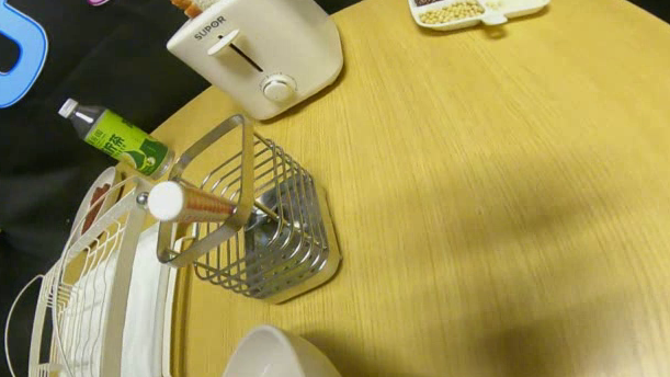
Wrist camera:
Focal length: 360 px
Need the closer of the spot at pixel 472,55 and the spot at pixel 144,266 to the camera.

spot at pixel 472,55

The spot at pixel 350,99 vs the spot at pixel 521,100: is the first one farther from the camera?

yep

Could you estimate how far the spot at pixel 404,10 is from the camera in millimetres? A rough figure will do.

432

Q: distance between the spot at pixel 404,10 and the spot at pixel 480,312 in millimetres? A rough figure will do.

445

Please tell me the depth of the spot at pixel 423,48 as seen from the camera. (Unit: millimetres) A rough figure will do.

350

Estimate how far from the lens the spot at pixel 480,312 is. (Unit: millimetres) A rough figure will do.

172

